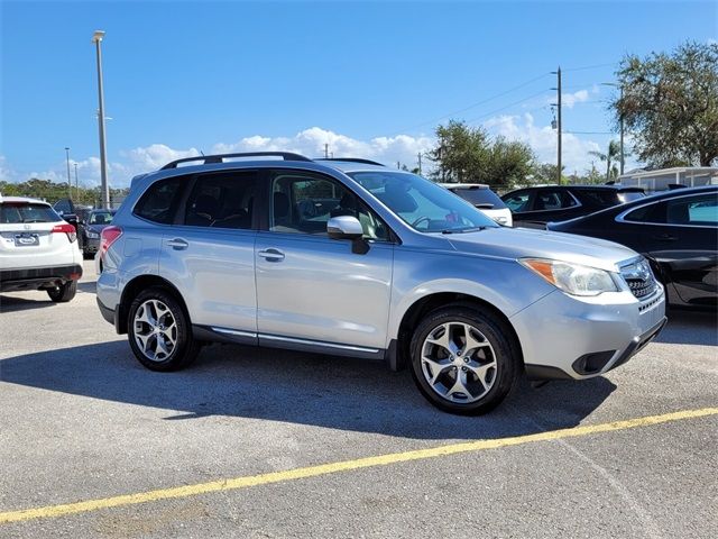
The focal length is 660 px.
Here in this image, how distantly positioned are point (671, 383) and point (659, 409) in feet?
2.36

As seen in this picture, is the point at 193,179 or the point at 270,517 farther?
the point at 193,179

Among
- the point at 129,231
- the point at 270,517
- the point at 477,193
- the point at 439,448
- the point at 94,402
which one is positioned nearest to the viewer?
the point at 270,517

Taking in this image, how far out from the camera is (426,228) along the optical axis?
4832mm

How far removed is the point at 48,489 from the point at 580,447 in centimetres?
301

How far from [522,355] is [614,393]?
3.80 ft

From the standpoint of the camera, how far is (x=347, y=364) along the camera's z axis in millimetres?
5883

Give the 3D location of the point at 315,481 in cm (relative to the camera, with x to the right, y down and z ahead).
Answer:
(-23, 114, 355)

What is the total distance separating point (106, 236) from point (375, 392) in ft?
9.67

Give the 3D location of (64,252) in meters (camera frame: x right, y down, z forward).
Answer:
(-4.29, -0.25, 9.61)

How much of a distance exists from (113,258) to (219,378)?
1555mm

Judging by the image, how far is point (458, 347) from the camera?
4.47m

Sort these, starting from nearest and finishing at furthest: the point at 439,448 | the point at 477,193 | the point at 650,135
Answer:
the point at 439,448 → the point at 477,193 → the point at 650,135

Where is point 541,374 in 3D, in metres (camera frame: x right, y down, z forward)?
(1.17, 0.67, 4.24)

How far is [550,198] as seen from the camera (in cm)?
1212

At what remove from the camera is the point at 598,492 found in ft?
11.0

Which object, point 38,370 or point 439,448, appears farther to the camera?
point 38,370

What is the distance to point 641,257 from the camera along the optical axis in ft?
16.3

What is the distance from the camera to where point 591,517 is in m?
3.12

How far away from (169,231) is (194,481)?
8.76 feet

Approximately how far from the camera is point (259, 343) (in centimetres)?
527

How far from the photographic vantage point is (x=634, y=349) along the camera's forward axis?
436cm
